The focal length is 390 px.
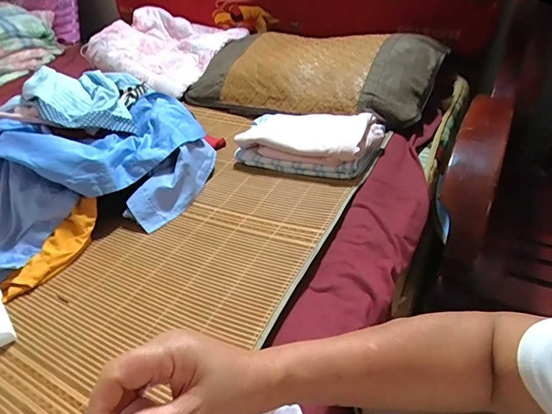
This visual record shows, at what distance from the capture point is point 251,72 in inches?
40.38

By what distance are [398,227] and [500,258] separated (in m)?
0.231

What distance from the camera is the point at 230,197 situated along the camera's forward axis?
742 mm

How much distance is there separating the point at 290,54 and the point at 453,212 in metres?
0.650

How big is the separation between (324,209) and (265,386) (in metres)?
0.395

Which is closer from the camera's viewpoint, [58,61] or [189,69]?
[189,69]

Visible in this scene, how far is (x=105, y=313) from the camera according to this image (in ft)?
1.811

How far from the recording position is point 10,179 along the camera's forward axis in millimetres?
704

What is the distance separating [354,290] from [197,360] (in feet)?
1.055

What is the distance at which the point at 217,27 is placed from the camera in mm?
1334

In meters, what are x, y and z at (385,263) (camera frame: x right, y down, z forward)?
(0.161, 0.083, 0.575)

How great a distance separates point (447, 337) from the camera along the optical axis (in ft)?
1.119

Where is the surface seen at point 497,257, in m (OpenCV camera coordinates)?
(0.403, 0.091, 0.708)

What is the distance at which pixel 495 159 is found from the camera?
0.568m

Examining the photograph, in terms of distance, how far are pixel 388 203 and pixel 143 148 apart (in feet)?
1.498

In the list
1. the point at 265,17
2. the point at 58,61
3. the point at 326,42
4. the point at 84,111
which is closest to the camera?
the point at 84,111

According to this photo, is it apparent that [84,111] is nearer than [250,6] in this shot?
Yes

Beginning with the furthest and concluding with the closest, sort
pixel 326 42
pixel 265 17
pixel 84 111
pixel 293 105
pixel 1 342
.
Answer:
1. pixel 265 17
2. pixel 326 42
3. pixel 293 105
4. pixel 84 111
5. pixel 1 342

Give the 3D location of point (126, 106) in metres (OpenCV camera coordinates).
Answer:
(-0.316, -0.213, 0.825)

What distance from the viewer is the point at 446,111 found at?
86.3 centimetres

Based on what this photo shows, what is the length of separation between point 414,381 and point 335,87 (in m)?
0.694

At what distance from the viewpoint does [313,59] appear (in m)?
0.982

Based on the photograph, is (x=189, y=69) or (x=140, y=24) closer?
(x=189, y=69)
